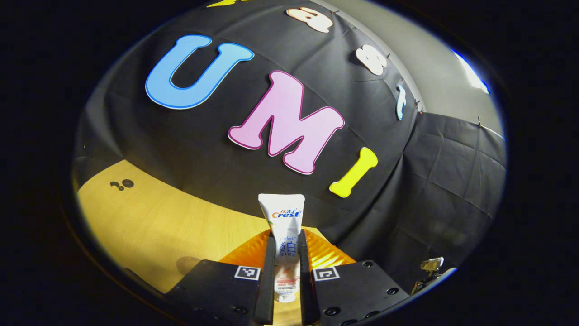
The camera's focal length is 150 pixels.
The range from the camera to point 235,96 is 375 mm.
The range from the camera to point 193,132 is 382 mm.
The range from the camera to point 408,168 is 711 mm.
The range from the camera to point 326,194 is 685 mm.
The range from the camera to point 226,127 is 412 mm.
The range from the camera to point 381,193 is 816 mm.
